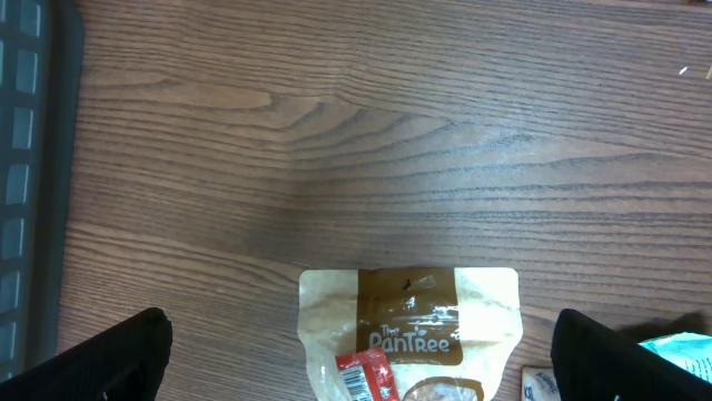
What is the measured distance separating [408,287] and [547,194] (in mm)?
116

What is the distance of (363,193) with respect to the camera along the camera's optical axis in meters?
0.263

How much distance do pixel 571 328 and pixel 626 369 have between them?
0.018 m

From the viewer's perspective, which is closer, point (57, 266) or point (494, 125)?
point (494, 125)

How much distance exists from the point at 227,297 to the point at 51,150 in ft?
0.544

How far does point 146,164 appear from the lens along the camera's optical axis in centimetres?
28.0

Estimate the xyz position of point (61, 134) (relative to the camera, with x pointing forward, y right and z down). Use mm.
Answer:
(269, -223, -51)

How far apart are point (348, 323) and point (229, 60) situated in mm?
211

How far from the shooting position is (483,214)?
25.5 centimetres

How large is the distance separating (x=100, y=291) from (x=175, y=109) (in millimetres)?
160

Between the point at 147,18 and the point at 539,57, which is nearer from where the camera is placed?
the point at 539,57

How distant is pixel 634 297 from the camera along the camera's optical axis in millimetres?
247

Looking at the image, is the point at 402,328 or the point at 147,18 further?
the point at 147,18

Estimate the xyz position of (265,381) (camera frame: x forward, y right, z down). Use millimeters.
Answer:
(281, -72, 140)

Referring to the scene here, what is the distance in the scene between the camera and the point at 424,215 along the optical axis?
0.259 meters

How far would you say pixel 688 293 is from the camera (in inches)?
9.57

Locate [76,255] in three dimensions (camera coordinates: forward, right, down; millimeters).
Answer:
(291, -230, 44)

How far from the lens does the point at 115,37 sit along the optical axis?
0.277 meters

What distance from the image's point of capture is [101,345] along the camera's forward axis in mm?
75

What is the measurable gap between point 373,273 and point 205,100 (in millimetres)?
181

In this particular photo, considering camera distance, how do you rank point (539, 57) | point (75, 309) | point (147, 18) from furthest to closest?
point (75, 309) > point (147, 18) > point (539, 57)

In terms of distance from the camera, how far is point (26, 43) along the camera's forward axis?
22.7 centimetres

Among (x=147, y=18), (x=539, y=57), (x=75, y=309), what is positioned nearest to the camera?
(x=539, y=57)
